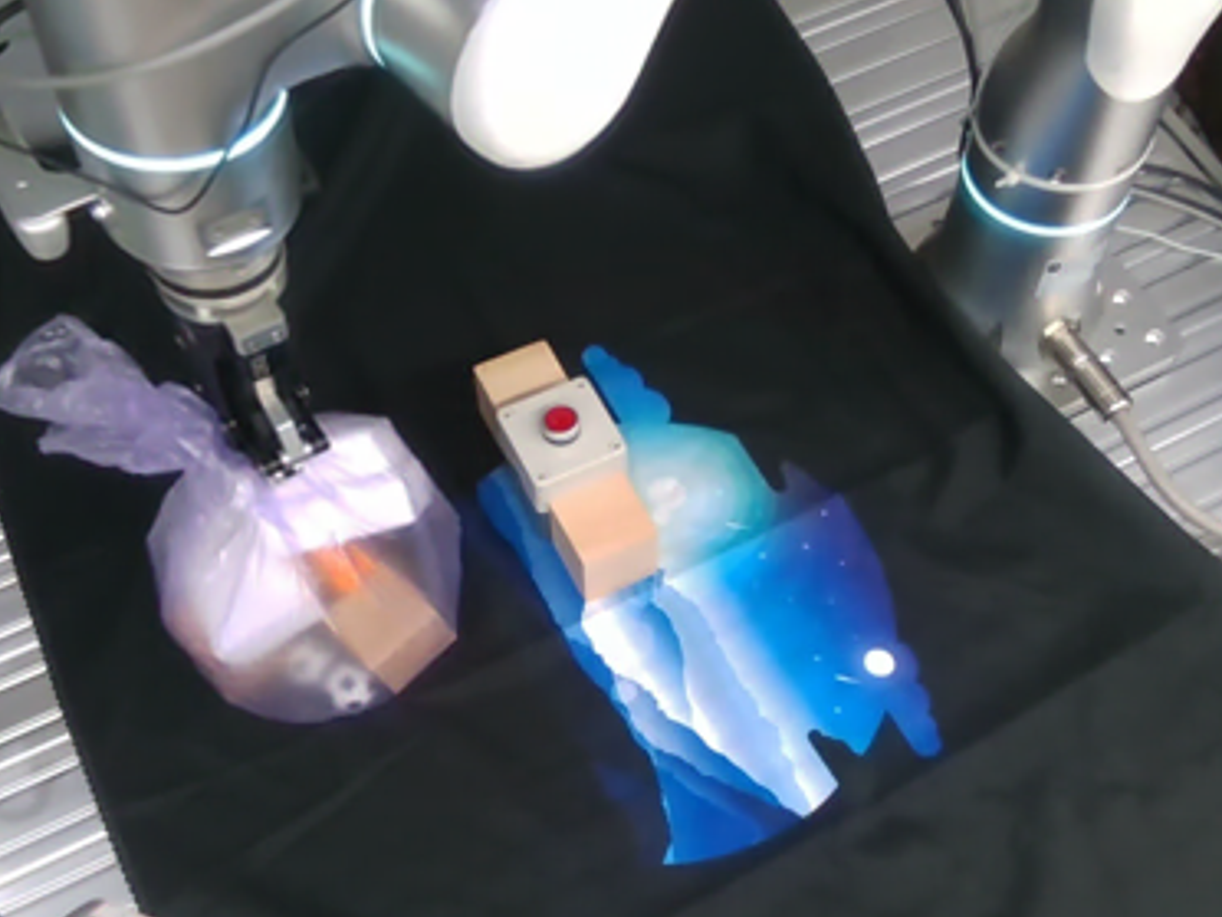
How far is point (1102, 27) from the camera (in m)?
0.910
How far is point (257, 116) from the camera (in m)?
0.671
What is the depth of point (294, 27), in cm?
63.5
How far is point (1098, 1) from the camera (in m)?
0.895
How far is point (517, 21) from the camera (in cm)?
59.6
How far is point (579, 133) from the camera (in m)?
0.653
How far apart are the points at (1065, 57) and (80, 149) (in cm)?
59.8
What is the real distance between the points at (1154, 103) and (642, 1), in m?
0.504
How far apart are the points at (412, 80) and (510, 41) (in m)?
0.061
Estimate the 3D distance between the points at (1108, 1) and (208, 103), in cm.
53.6
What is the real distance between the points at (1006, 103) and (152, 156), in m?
0.595
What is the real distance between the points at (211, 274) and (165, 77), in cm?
12.3
